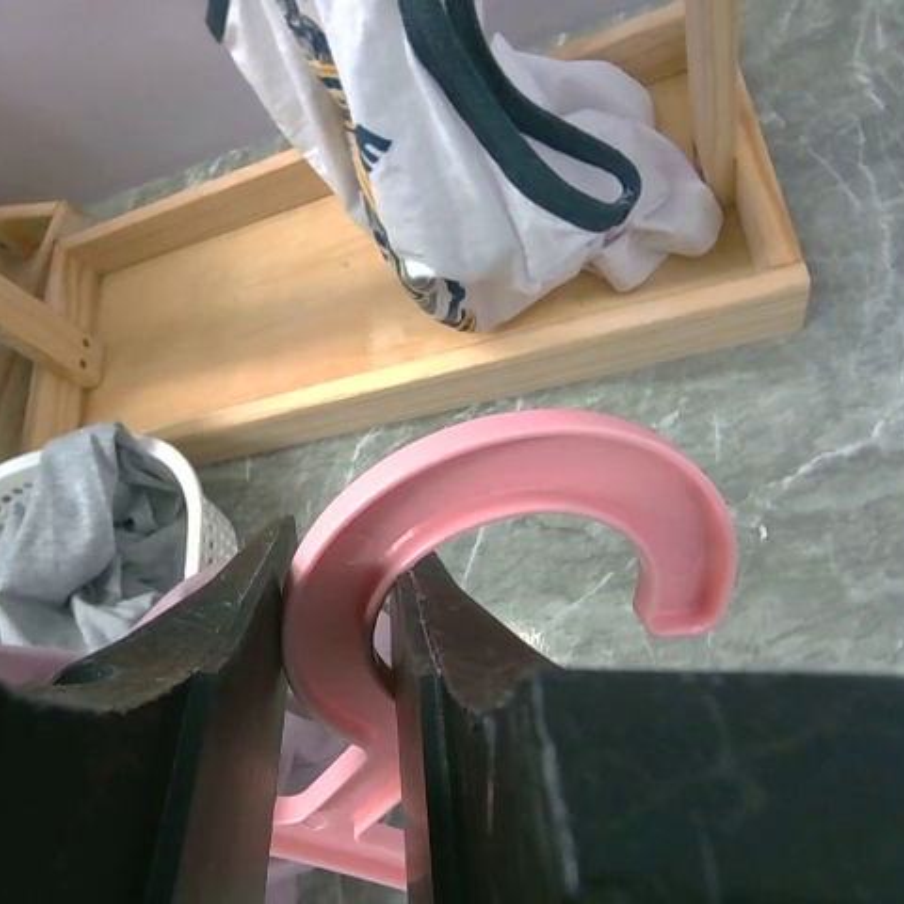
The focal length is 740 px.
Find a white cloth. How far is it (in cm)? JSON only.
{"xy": [394, 95], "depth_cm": 27.7}
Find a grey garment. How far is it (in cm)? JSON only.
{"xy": [93, 547], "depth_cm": 46.2}
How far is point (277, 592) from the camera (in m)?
0.119
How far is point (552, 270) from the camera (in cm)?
37.8
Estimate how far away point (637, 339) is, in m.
0.437
